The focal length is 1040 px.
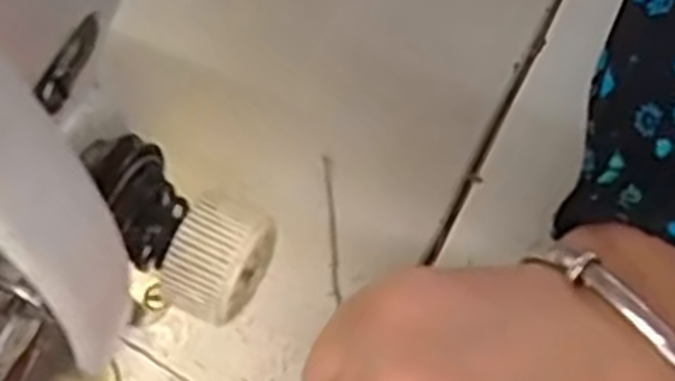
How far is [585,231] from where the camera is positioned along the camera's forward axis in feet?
0.82

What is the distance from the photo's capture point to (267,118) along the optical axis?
1.028 feet

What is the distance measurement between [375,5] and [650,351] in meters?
0.14

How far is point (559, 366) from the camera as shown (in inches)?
8.68

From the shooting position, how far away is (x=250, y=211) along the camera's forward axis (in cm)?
30.2

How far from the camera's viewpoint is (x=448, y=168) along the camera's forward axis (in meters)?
0.31

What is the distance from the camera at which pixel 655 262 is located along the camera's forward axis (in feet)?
0.78

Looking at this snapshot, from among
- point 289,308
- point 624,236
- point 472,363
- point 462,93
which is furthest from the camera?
point 462,93

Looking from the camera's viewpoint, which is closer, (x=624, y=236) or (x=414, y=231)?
(x=624, y=236)

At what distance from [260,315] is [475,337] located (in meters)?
0.09

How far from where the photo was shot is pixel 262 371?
0.28 m

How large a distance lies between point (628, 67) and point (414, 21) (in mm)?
85

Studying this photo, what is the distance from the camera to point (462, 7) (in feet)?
1.07

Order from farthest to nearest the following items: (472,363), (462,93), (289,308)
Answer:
(462,93)
(289,308)
(472,363)

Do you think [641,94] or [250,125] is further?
[250,125]

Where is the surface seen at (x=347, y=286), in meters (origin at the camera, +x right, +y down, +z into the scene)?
(0.003, 0.027, 0.294)

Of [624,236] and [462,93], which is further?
[462,93]

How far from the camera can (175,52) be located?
1.056 feet

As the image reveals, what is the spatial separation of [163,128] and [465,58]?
0.10m

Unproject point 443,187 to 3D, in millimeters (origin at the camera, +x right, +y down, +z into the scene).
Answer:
(31, -1, 307)

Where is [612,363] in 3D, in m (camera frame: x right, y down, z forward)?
(0.058, 0.037, 0.225)

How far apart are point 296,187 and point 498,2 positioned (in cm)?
8.8

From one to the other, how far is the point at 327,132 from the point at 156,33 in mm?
64
